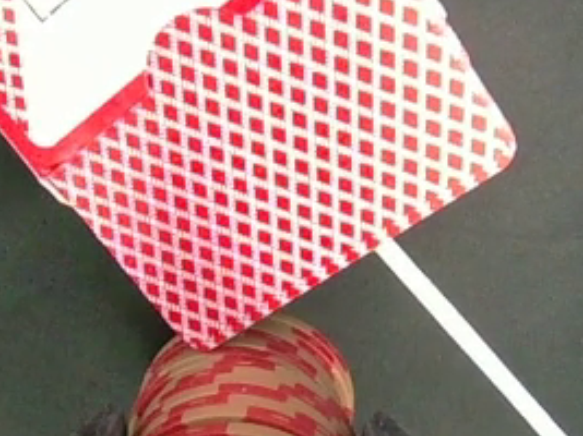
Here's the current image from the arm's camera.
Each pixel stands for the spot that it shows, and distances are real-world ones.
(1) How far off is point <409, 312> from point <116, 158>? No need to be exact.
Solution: 6 cm
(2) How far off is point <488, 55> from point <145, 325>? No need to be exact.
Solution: 8 cm
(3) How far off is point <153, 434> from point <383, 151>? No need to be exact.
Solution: 6 cm
